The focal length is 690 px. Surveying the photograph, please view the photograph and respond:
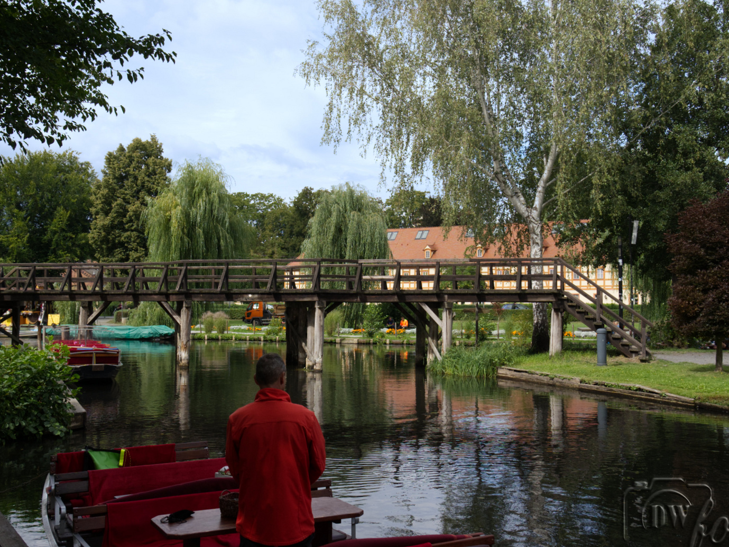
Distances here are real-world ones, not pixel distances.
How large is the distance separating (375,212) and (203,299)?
13.8 meters

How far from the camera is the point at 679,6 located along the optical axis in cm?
2460

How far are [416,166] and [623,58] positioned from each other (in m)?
7.42

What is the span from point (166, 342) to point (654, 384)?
30711 mm

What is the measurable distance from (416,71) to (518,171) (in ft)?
16.6

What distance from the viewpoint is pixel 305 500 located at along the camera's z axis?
163 inches

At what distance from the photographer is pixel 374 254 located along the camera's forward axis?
3555cm

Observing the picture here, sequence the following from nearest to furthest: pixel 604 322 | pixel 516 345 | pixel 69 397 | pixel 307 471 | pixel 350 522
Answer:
1. pixel 307 471
2. pixel 350 522
3. pixel 69 397
4. pixel 604 322
5. pixel 516 345

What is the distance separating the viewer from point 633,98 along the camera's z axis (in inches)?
963

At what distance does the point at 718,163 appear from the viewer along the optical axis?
24999 mm

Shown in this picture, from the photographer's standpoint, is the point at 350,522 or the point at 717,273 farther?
the point at 717,273

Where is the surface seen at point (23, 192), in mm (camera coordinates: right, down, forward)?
(-30286, -7159, 60899)

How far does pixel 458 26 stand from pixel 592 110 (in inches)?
211

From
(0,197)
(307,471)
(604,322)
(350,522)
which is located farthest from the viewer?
(0,197)

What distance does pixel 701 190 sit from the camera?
80.7 ft

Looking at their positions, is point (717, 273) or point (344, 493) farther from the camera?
point (717, 273)

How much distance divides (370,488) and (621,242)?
60.6ft

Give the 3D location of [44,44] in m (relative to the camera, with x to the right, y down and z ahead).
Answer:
(-3.76, -2.69, 8.07)

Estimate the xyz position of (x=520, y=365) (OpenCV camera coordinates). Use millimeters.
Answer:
(5156, 3053, 22938)

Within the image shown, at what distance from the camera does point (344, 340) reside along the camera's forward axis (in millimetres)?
38598

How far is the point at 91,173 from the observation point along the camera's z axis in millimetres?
68214

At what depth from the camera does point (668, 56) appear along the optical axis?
23.6 meters
